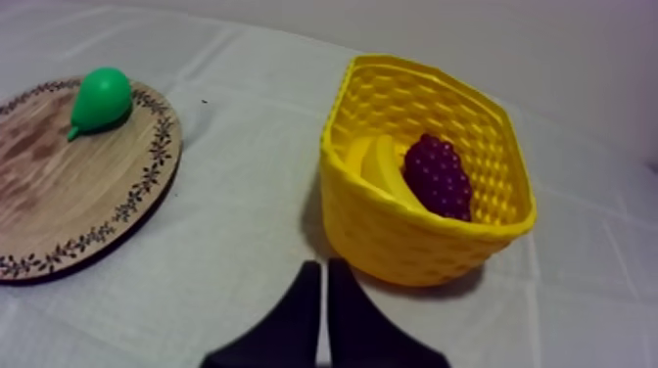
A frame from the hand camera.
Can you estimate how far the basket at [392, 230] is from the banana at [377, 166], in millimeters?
Straight line: 124 mm.
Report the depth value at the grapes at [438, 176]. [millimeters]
The depth is 371 mm.
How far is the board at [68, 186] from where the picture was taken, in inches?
Maybe 11.8 in.
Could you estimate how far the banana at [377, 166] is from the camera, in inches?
14.6 in, roughly.
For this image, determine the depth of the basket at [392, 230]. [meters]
Roughly 0.256 m from the viewpoint.
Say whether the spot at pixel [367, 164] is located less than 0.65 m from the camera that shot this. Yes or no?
yes
